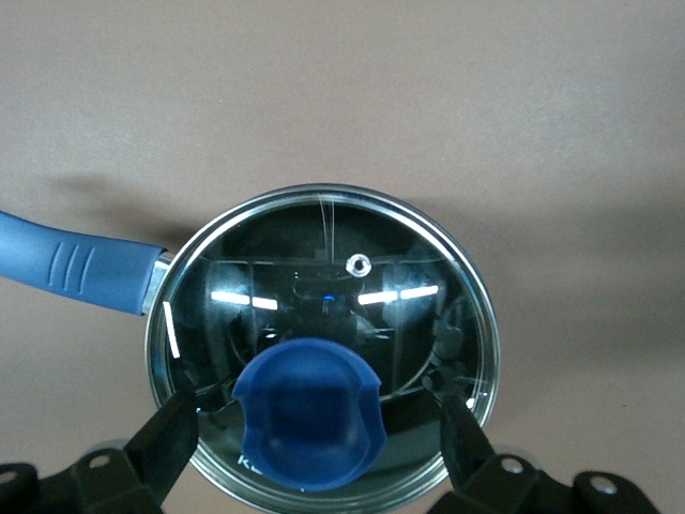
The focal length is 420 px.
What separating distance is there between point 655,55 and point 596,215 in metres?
0.101

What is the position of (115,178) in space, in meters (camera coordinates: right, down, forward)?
(-0.155, -0.056, 0.276)

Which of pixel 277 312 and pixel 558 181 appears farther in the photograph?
pixel 558 181

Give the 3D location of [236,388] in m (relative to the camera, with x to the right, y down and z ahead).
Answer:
(-0.042, 0.048, 0.158)

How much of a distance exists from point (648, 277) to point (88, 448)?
42.1cm

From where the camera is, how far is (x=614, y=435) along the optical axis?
0.974ft

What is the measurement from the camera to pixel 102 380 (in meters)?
0.302

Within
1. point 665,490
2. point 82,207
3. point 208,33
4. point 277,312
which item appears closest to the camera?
point 277,312

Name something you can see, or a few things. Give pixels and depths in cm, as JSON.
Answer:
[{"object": "brown counter", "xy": [343, 95], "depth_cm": 26.3}]

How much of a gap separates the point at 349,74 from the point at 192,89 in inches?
3.99

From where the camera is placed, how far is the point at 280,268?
0.675ft

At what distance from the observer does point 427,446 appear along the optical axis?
0.718ft

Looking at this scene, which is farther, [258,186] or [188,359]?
[258,186]

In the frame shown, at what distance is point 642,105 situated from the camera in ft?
0.847

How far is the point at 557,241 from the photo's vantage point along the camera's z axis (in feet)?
0.900

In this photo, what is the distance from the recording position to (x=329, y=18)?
0.255 meters

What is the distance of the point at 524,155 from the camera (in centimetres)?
26.5

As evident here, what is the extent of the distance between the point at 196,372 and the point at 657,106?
0.316 metres
